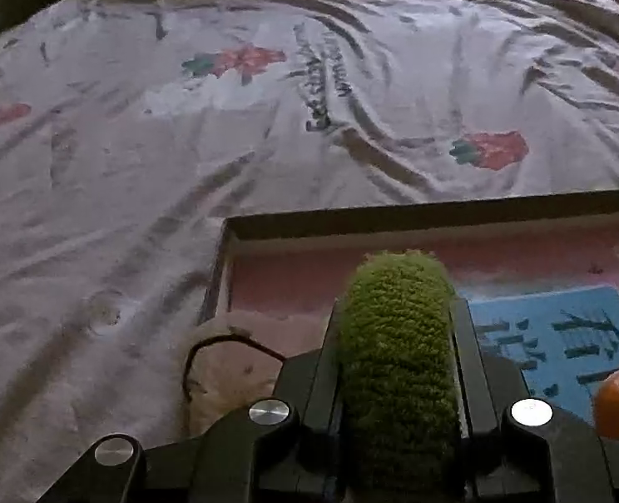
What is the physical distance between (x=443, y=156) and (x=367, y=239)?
0.124 m

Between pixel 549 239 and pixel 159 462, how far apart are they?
0.285m

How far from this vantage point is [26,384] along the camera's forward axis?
0.240 m

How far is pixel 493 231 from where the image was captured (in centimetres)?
30.4

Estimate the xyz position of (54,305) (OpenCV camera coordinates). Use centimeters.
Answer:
(-15.4, 3.6, 28.1)

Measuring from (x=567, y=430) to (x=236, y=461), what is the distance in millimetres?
52

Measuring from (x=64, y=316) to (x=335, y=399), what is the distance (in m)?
0.237

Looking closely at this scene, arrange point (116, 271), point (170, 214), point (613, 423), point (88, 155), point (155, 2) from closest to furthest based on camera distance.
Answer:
point (613, 423)
point (116, 271)
point (170, 214)
point (88, 155)
point (155, 2)

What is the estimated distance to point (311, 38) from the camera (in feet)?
1.850

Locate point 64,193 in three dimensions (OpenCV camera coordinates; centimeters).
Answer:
(-19.2, -3.8, 36.5)

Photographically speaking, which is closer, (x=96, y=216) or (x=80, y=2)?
(x=96, y=216)

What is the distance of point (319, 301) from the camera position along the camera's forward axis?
28.2 cm

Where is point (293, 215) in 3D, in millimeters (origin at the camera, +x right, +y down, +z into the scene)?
(-10, -21, 301)

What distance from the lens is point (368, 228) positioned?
0.304 m

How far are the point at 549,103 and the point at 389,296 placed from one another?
425 millimetres

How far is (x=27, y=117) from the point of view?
0.457 metres

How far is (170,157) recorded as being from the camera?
0.394m

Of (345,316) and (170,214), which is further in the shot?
(170,214)

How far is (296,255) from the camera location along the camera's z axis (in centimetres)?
30.7

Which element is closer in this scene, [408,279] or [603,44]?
[408,279]

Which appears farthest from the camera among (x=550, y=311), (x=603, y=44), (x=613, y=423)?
(x=603, y=44)

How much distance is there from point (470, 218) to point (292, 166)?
0.469 ft

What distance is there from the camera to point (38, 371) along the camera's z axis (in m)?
0.246
